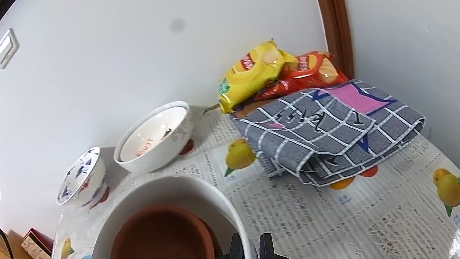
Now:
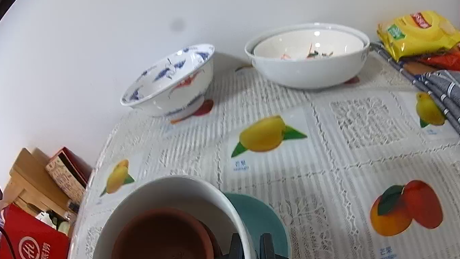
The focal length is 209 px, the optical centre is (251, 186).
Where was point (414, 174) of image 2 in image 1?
hidden
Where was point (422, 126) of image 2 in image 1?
[226, 174]
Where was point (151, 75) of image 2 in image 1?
[73, 173]
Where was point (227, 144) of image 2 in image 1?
hidden
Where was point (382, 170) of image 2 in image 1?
hidden
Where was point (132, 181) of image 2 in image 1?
[73, 251]
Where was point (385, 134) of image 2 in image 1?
hidden
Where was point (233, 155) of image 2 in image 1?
hidden
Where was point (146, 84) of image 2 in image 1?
[71, 181]
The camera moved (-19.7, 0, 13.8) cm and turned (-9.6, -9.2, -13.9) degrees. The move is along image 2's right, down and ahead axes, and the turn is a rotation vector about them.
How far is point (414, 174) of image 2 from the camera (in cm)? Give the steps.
In image 1: hidden, so can't triangulate
Depth ≈ 16.7 cm
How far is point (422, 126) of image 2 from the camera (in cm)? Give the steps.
In image 1: (226, 174)
Lens distortion: too large to triangulate
Depth ≈ 19.3 cm
